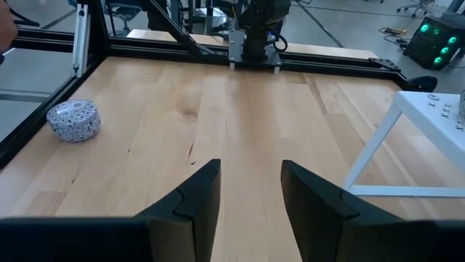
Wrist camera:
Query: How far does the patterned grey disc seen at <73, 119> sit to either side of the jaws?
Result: It's 8.9 inches left.
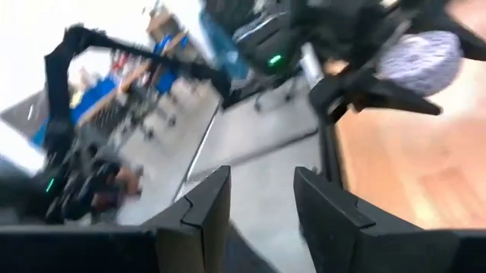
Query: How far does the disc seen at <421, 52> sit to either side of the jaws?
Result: It's 5.9 inches right.
